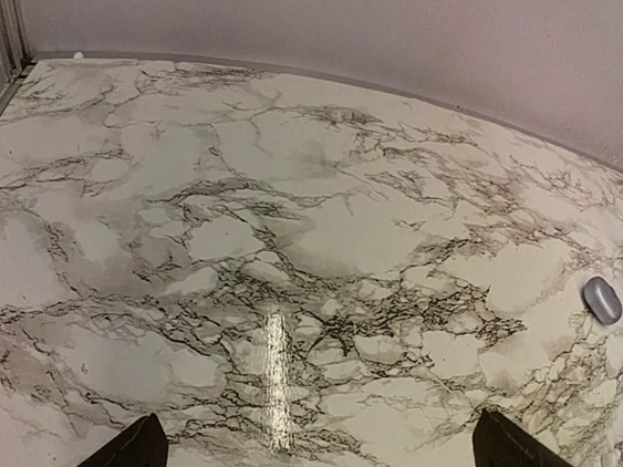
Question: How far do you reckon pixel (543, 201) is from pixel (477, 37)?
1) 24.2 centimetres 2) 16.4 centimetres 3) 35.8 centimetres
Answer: 1) 24.2 centimetres

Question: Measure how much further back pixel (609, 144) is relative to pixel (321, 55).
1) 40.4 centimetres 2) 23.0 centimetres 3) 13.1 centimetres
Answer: 3) 13.1 centimetres

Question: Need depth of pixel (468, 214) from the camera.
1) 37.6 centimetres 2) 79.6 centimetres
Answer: 1) 37.6 centimetres

